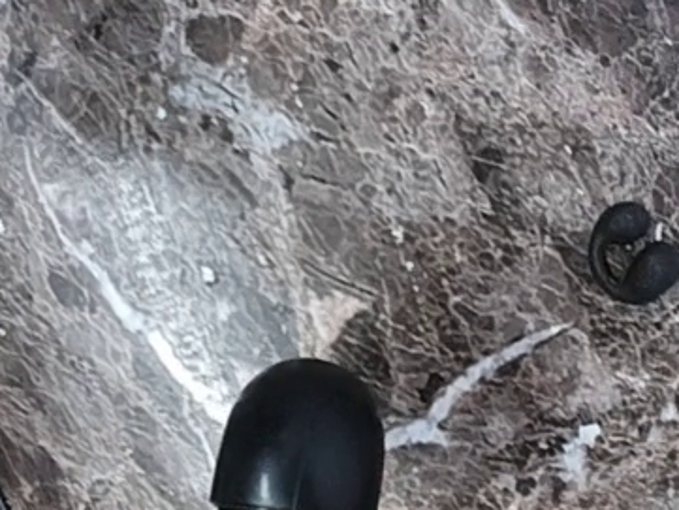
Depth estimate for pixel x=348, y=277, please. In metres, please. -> 0.171m.
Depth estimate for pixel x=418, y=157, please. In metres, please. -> 0.169m.
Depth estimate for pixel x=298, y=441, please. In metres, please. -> 0.082m.
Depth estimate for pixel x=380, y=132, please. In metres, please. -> 0.170m.
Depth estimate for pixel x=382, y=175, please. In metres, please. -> 0.170m.
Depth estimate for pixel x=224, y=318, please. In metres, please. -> 0.175m.
